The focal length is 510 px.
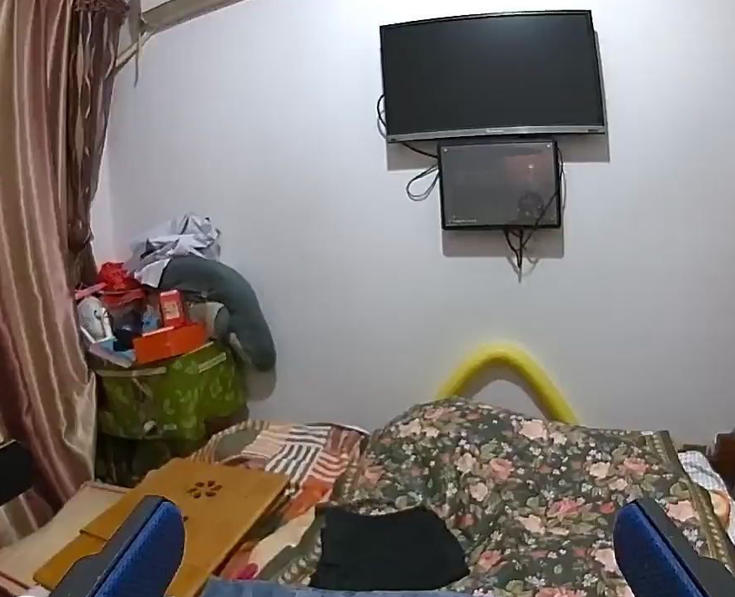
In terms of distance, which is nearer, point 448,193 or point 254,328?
point 448,193

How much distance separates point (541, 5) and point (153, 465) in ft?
7.308

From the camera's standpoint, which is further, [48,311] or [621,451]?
[48,311]

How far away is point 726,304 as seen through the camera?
4.845 ft

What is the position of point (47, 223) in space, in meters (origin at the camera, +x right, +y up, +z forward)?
(-1.221, 0.321, 1.691)

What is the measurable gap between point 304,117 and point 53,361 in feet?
4.193

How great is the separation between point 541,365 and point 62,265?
1.836 m

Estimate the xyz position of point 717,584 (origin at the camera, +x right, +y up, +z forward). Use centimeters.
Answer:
(6.8, -5.4, 7.2)

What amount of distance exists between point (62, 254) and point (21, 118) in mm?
571

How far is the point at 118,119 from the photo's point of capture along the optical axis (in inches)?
82.11

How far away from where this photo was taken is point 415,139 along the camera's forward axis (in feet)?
5.600

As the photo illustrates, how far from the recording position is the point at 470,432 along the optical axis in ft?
3.265

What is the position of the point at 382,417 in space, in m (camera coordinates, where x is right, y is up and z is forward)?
(0.056, -0.457, 1.944)

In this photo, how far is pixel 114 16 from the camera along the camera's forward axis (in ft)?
6.238

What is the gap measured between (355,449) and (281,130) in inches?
47.96

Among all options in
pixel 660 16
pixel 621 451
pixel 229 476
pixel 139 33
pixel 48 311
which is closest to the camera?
pixel 621 451

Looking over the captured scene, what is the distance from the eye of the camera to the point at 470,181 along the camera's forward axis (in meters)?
1.626

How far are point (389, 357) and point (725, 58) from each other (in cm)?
166.8

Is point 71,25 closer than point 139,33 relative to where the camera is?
Yes

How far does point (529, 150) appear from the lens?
1548 mm

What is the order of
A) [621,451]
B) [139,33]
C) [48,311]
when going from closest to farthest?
[621,451]
[48,311]
[139,33]

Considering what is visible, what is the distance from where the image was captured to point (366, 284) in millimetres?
1871

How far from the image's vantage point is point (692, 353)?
1542 mm
